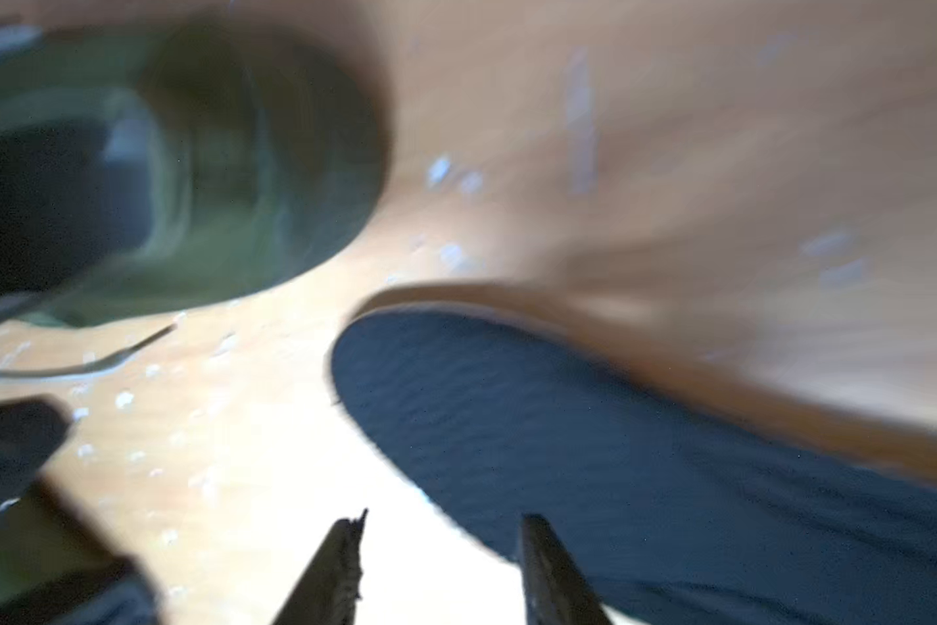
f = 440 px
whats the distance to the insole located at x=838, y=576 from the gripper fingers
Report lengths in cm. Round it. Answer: 11
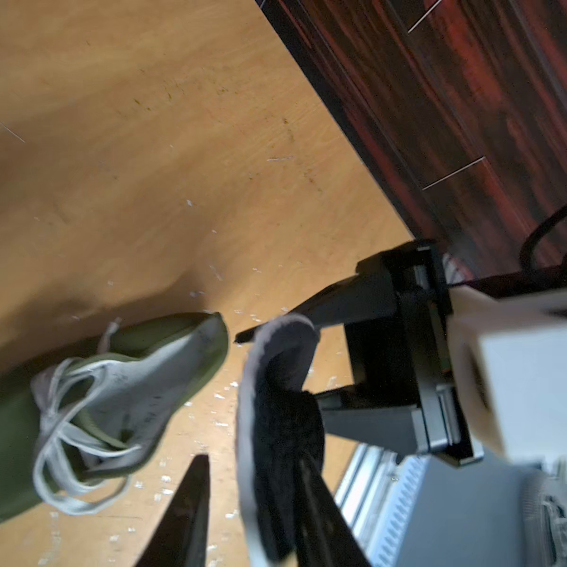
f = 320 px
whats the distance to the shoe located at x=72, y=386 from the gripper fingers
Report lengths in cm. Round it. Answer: 19
